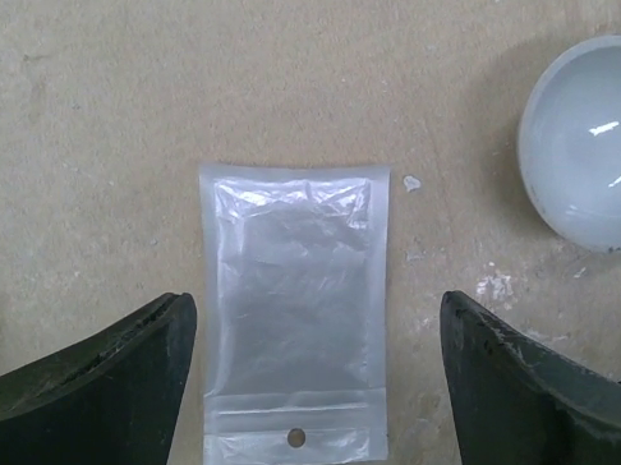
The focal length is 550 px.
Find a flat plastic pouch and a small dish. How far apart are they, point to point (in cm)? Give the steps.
Flat plastic pouch: at (295, 271), depth: about 17.9 cm
Small dish: at (616, 143), depth: about 18.4 cm
Difference across the image: about 11.5 cm
Depth difference = 18.4 - 17.9 = 0.5 cm
Total distance = sqrt(difference across the image^2 + depth difference^2) = sqrt(11.5^2 + 0.5^2) = 11.5 cm
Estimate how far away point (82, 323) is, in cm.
17.2
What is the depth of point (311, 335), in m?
0.18
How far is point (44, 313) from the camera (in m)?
0.17
